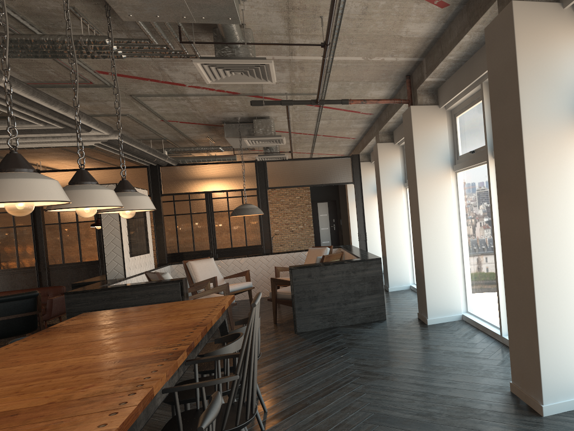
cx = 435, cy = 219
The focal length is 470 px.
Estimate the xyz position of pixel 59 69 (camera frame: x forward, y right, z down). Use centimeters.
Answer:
(465, -375, -150)

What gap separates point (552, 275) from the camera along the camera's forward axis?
3.04m

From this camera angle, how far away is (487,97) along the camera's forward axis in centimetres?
464

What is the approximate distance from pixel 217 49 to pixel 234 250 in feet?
24.3

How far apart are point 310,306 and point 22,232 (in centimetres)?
765

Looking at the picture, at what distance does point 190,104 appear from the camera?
6357mm

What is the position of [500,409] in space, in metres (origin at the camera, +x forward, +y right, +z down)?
(3.16, 0.45, 1.28)

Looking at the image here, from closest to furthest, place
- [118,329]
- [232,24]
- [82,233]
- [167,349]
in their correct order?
[167,349], [118,329], [232,24], [82,233]

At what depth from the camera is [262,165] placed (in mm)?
9680

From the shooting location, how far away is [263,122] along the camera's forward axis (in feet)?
24.2

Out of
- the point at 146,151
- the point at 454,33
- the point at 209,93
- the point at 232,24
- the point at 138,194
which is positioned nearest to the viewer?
the point at 138,194

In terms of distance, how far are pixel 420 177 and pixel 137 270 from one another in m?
4.47

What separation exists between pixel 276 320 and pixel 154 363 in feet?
14.9

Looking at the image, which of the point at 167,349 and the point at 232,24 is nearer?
the point at 167,349

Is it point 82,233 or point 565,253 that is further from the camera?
point 82,233

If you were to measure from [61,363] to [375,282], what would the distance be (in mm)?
3973

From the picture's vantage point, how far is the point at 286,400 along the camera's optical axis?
364cm

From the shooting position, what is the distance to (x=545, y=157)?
303 centimetres

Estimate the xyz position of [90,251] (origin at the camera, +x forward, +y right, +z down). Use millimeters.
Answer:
(9722, -7177, 656)

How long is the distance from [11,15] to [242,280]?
19.9 ft

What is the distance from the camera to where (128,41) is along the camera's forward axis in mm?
3641

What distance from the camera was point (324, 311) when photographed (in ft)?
19.5

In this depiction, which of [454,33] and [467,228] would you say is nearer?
[454,33]
